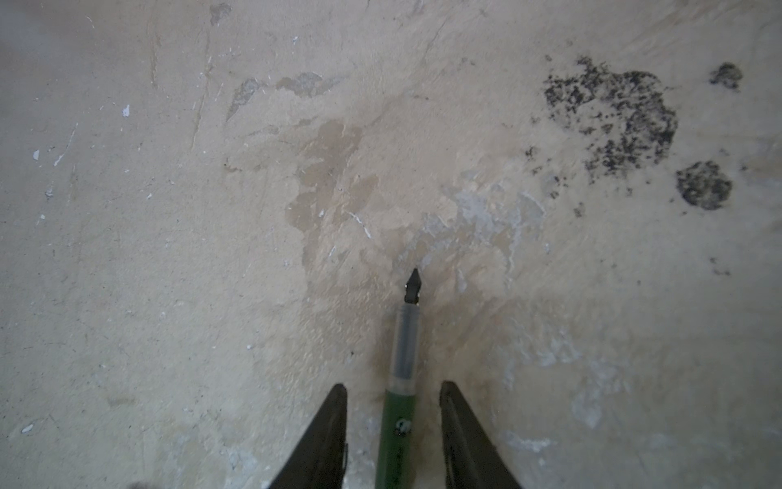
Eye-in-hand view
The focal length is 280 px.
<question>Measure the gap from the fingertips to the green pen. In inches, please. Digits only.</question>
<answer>0.5</answer>
